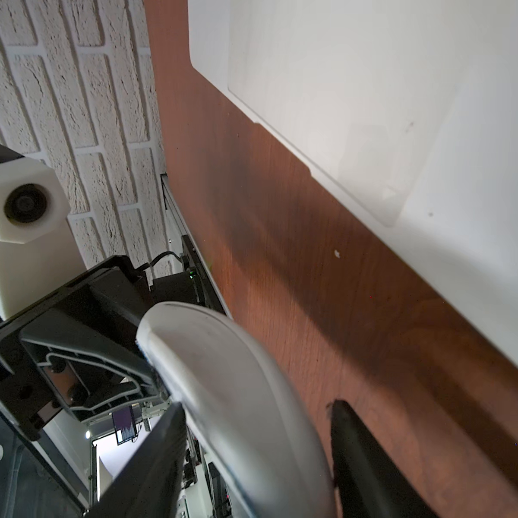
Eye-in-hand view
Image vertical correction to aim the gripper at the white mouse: Up
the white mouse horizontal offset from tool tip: Left 0.4 inches
